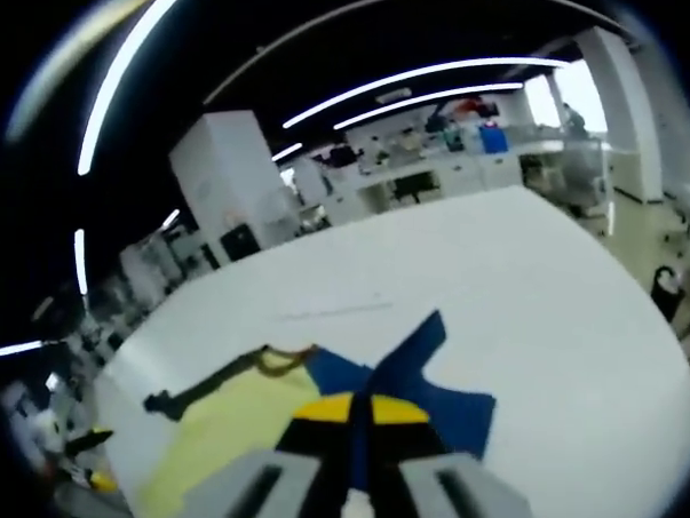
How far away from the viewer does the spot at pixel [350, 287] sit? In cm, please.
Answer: 52.1cm
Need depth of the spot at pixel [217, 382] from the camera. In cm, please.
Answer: 36.9cm
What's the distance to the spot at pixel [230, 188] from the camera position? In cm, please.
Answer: 261.0cm
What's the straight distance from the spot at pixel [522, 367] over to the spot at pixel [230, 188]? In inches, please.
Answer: 120.5in
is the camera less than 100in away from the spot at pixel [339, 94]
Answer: no
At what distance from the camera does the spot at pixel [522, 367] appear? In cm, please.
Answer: 19.2cm
